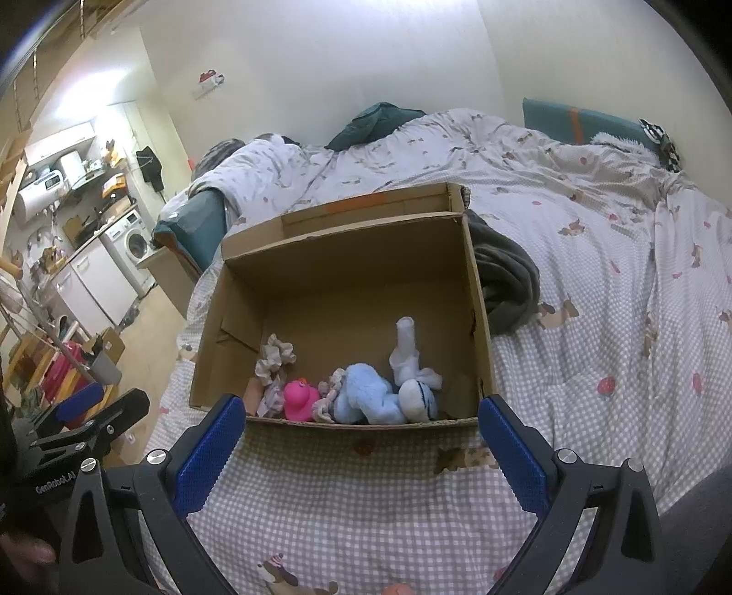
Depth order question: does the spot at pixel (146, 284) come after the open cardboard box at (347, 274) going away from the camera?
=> Yes
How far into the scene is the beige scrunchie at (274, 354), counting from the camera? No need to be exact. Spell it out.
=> Thirteen inches
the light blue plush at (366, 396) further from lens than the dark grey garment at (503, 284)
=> No
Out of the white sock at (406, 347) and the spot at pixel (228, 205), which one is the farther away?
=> The spot at pixel (228, 205)
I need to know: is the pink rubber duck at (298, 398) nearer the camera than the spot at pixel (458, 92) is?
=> Yes
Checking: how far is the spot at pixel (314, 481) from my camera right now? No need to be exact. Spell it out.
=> Nine inches
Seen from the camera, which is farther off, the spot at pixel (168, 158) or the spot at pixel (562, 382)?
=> The spot at pixel (168, 158)
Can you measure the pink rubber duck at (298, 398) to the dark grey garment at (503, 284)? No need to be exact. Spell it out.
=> Ten inches
